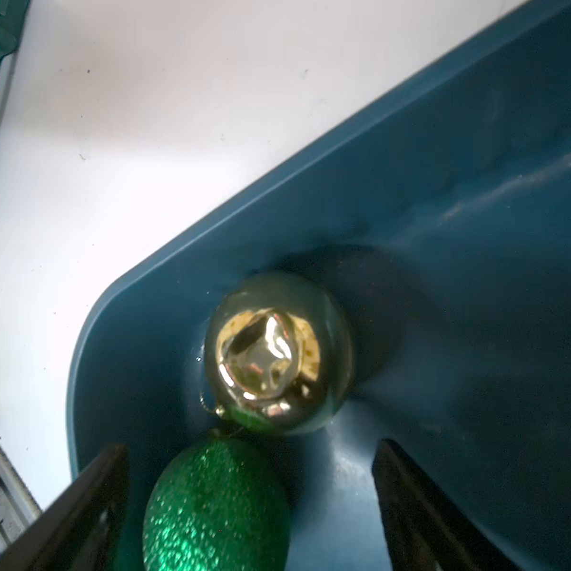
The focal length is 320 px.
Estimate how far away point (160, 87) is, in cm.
21.6
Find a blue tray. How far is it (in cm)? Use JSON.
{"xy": [486, 212], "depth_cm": 11.6}
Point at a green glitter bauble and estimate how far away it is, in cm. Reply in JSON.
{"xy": [216, 512], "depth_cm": 11.2}
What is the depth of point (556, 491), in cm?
10.1
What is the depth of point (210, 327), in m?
0.129
